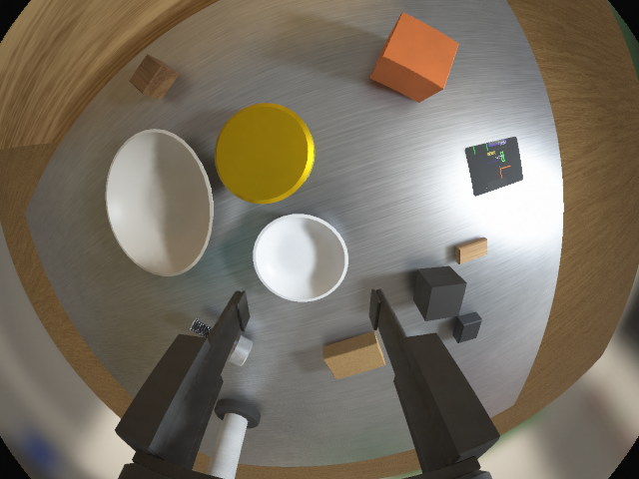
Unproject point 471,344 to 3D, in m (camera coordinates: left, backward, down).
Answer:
(-0.236, -0.282, 0.163)

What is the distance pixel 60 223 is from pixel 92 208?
137 millimetres

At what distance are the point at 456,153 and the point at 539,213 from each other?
16.5 centimetres

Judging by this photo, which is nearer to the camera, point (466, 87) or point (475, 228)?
point (466, 87)

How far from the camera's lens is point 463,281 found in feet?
0.664

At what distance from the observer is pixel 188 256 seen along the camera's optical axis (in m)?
0.213

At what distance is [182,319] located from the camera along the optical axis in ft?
0.897

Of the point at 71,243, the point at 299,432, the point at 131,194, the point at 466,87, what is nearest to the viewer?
the point at 466,87

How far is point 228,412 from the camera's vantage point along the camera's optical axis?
0.322 metres

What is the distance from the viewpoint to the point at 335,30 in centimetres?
16.2

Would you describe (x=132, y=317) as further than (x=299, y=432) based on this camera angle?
No

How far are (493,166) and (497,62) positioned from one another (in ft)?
0.433

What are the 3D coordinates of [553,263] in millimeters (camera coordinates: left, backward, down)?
(-374, -237, 39)

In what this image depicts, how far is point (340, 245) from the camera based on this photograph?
0.705ft

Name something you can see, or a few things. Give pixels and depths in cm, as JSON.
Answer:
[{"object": "bolt", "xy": [238, 348], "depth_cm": 24.6}, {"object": "bowl", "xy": [301, 257], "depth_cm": 23.4}, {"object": "cube", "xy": [438, 292], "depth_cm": 20.3}, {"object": "box", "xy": [353, 355], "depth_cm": 25.3}, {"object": "block", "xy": [470, 250], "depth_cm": 22.2}, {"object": "can", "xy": [264, 153], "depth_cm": 17.2}]

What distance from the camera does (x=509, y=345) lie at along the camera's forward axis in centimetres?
29.0

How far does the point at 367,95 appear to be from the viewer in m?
0.185

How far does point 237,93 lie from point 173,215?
0.145m
